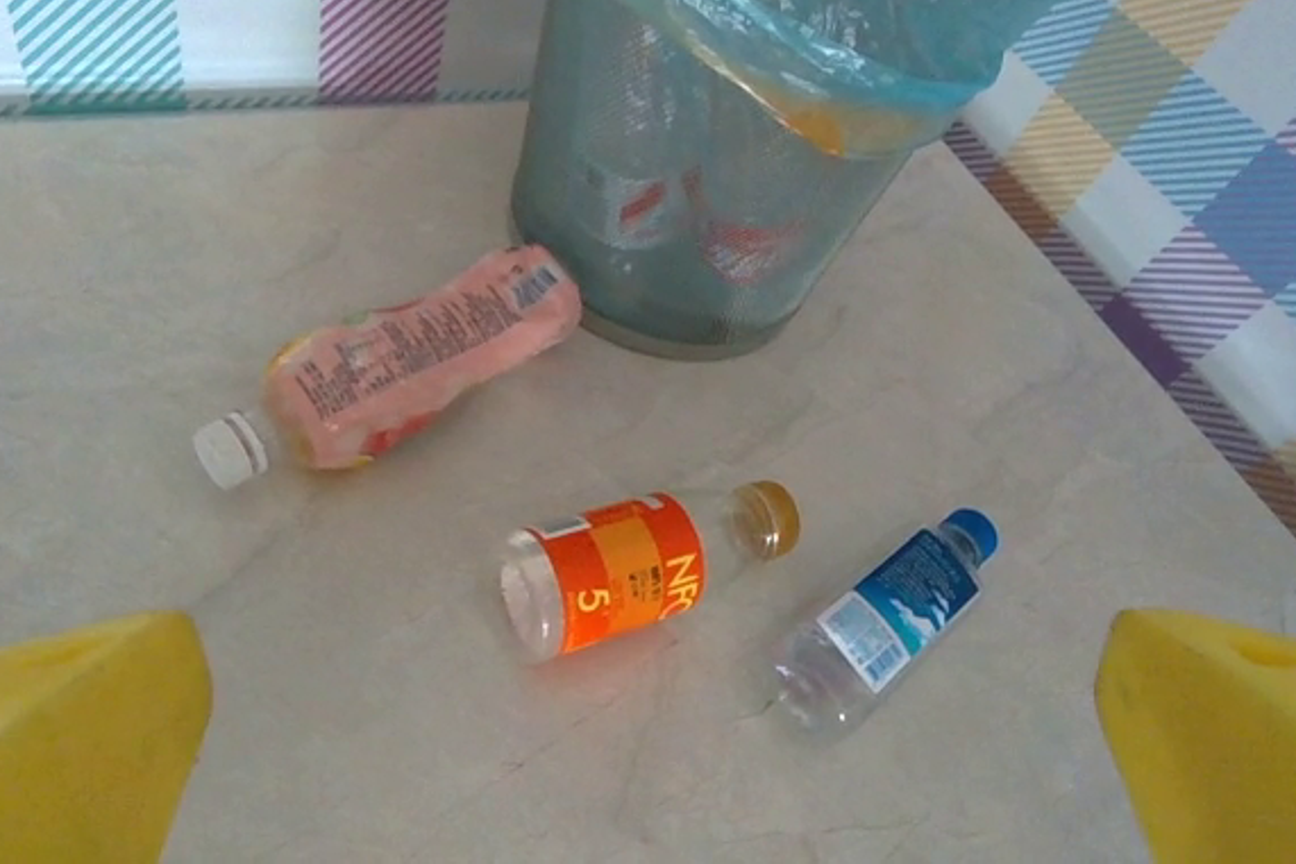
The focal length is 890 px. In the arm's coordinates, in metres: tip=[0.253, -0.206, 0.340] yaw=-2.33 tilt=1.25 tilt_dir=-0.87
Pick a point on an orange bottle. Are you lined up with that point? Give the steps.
Orange bottle: pixel (625, 574)
Where the gripper would land if it went straight down: below the image
Gap right in the image ≈ 0.072 m
Gap up in the image ≈ 0.157 m
Image right, in the arm's axes = (cos(yaw), sin(yaw)) = (cos(-2.33), sin(-2.33)) = (-0.688, -0.725)
Image up, in the arm's axes = (-sin(yaw), cos(yaw)) = (0.725, -0.688)
Move = gap right × image right + gap up × image up = 0.072 × (-0.688, -0.725) + 0.157 × (0.725, -0.688) = (0.064, -0.160) m
New position = tip + move = (0.253, -0.206) + (0.064, -0.160) = (0.317, -0.366) m
Distance to move = √(0.064² + (-0.160)²) = 0.172 m
Lined up (within 0.02 m)? 0.172 ≥ 0.02, so no
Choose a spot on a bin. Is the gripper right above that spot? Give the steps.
Bin: pixel (682, 207)
Where the gripper would land if it went straight down: below the image
Gap right in the image ≈ 0.079 m
Gap up in the image ≈ 0.327 m
Image right, in the arm's axes = (cos(yaw), sin(yaw)) = (cos(-2.33), sin(-2.33)) = (-0.688, -0.725)
Image up, in the arm's axes = (-sin(yaw), cos(yaw)) = (0.725, -0.688)
Move = gap right × image right + gap up × image up = 0.079 × (-0.688, -0.725) + 0.327 × (0.725, -0.688) = (0.183, -0.282) m
New position = tip + move = (0.253, -0.206) + (0.183, -0.282) = (0.436, -0.488) m
Distance to move = √(0.183² + (-0.282)²) = 0.336 m
Lined up (within 0.02 m)? 0.336 ≥ 0.02, so no
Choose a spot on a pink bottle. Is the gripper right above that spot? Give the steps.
Pink bottle: pixel (398, 384)
Where the gripper would land if it went straight down: below the image
Gap right in the image ≈ -0.042 m
Gap up in the image ≈ 0.237 m
Image right, in the arm's axes = (cos(yaw), sin(yaw)) = (cos(-2.33), sin(-2.33)) = (-0.688, -0.725)
Image up, in the arm's axes = (-sin(yaw), cos(yaw)) = (0.725, -0.688)
Move = gap right × image right + gap up × image up = -0.042 × (-0.688, -0.725) + 0.237 × (0.725, -0.688) = (0.201, -0.133) m
New position = tip + move = (0.253, -0.206) + (0.201, -0.133) = (0.454, -0.339) m
Distance to move = √(0.201² + (-0.133)²) = 0.241 m
Lined up (within 0.02 m)? 0.241 ≥ 0.02, so no
